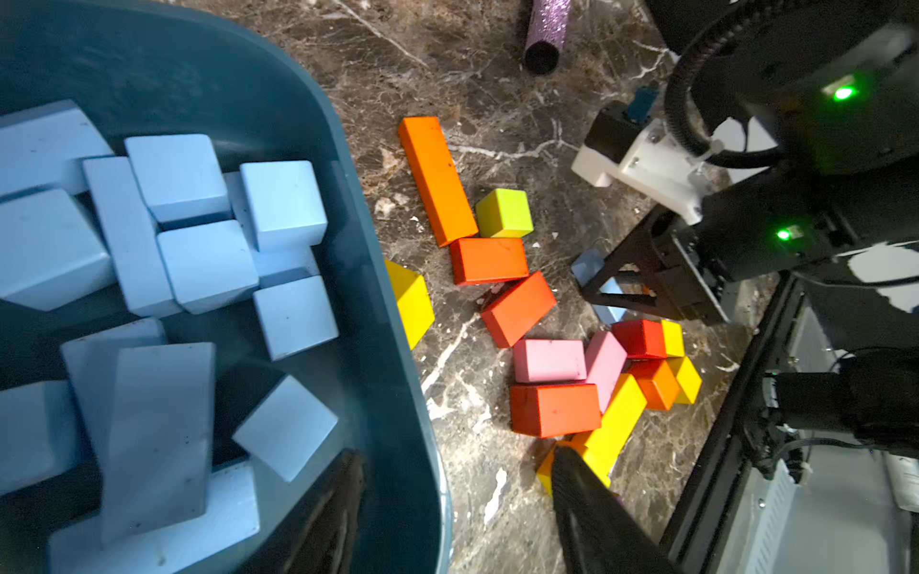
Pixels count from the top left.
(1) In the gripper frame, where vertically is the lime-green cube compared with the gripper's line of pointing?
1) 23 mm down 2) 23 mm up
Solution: 2
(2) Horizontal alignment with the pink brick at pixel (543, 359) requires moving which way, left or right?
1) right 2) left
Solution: 1
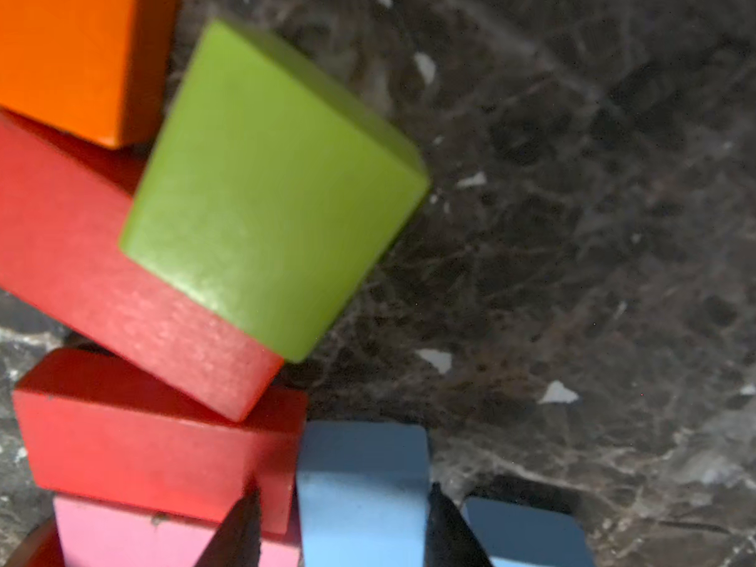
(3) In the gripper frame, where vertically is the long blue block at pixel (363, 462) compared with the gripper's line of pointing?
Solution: 11 mm up
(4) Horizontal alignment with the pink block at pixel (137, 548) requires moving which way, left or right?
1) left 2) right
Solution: 1
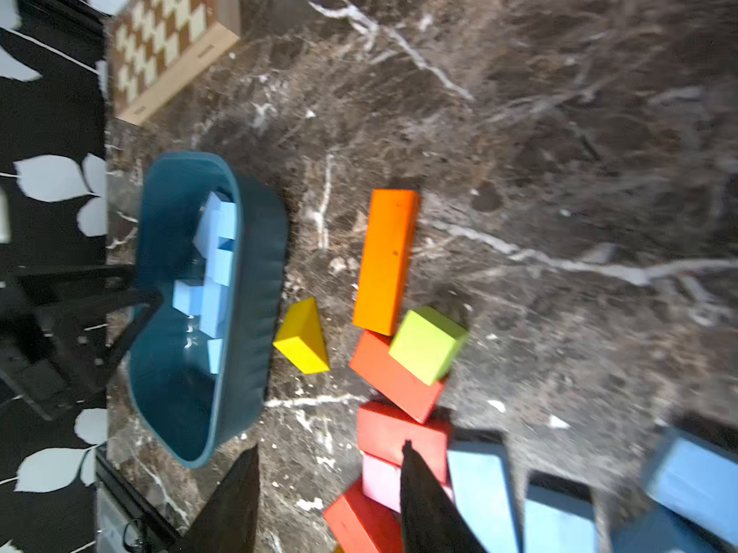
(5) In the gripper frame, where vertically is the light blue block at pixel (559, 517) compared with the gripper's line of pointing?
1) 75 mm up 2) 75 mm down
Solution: 2
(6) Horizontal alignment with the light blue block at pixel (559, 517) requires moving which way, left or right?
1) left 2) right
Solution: 2
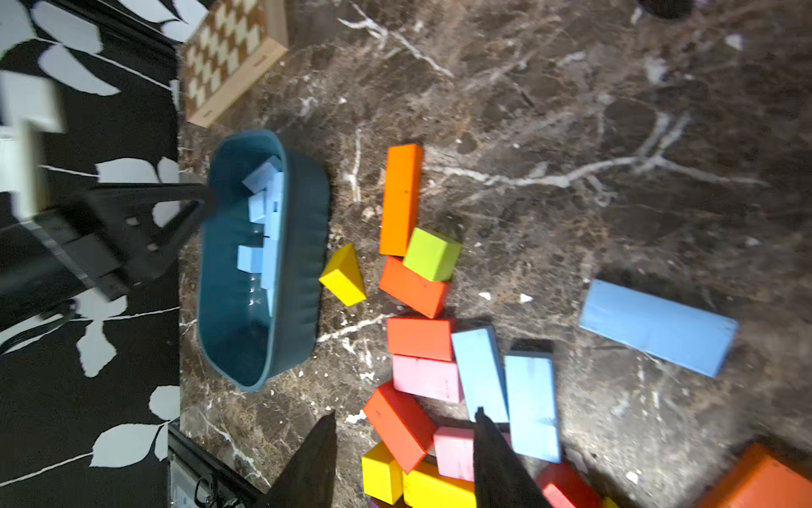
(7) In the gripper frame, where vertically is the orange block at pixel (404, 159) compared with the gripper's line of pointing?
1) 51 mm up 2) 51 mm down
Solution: 1
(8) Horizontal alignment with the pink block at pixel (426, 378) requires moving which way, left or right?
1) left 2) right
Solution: 2
